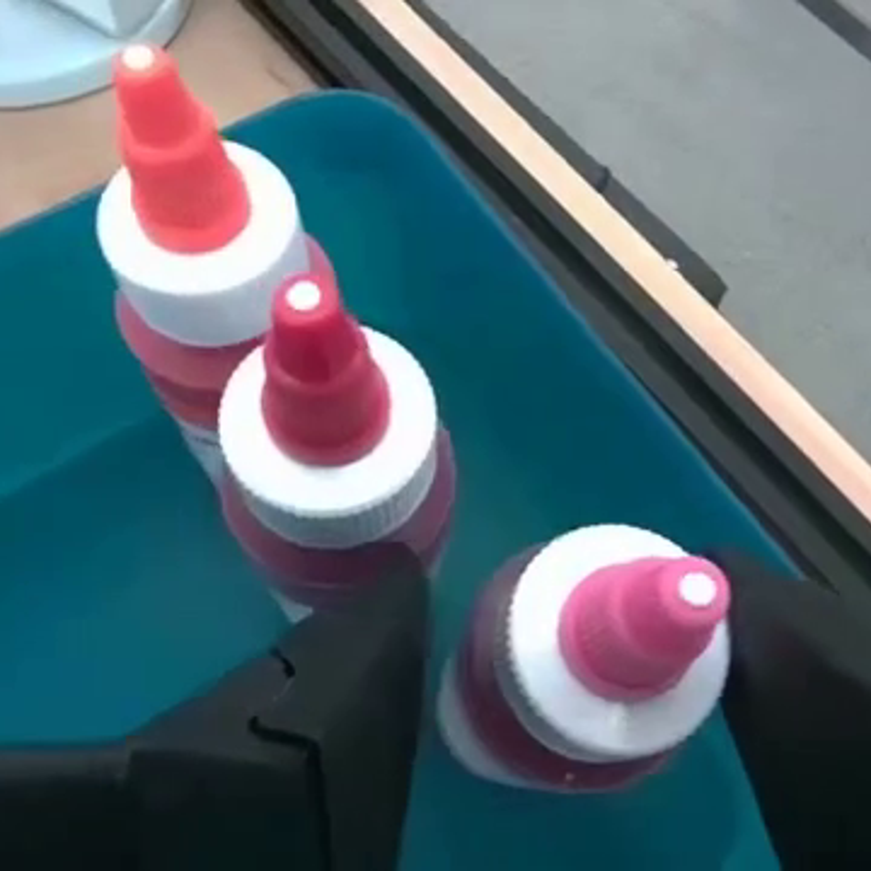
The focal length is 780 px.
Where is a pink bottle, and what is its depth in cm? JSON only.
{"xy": [581, 681], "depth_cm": 8.6}
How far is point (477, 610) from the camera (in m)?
0.108
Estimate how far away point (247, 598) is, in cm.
18.1
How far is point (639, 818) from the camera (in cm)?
17.3
